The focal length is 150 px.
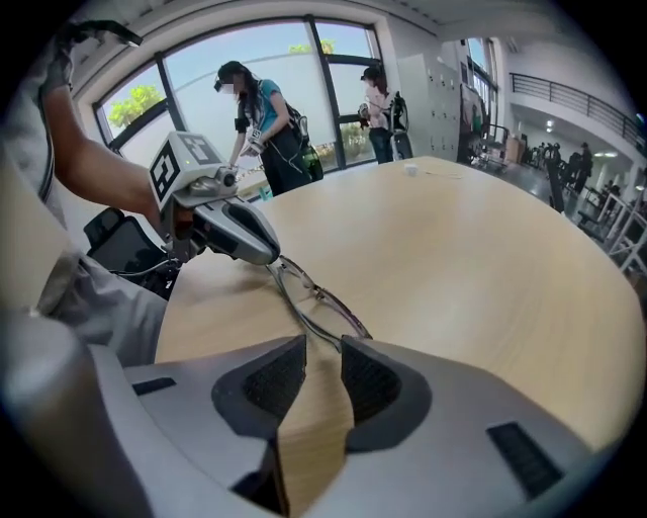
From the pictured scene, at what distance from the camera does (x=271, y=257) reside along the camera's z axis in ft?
0.545

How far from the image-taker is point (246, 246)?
151mm

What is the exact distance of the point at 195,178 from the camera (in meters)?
0.127

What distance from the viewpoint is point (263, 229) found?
183 millimetres

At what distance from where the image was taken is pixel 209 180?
0.474ft

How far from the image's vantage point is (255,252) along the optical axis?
0.512 feet

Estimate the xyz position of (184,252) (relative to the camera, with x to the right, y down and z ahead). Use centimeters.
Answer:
(-18.0, -1.2, 15.8)

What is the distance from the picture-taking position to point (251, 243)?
6.01 inches

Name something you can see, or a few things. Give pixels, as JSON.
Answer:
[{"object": "windows", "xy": [294, 89]}, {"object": "glasses", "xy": [312, 298]}]

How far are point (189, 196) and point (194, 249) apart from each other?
0.067 m

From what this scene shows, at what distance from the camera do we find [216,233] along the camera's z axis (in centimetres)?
13.8

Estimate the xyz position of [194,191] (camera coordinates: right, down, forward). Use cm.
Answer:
(-14.0, -7.6, 12.9)
